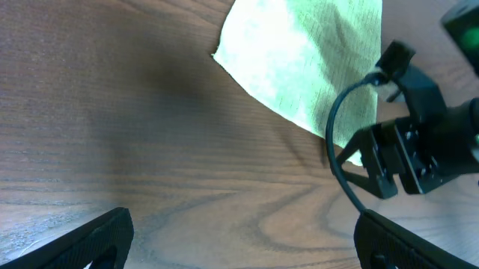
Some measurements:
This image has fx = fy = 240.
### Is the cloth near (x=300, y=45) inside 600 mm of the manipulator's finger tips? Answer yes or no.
yes

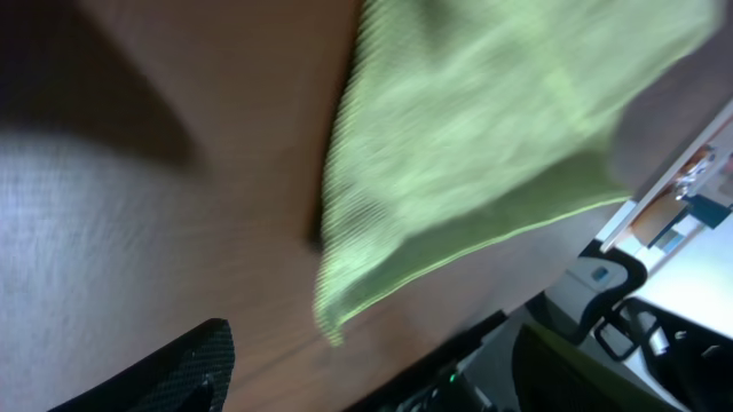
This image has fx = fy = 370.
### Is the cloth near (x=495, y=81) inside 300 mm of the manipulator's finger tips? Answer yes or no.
yes

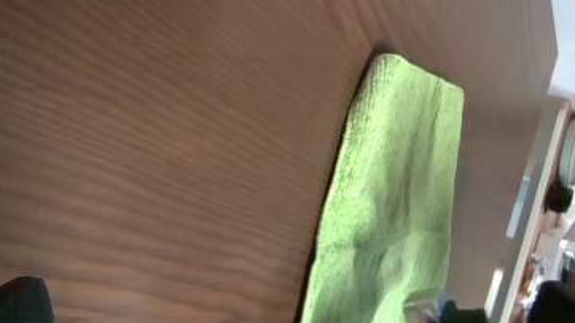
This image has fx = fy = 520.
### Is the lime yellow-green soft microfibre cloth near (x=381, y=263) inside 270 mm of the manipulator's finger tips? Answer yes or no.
no

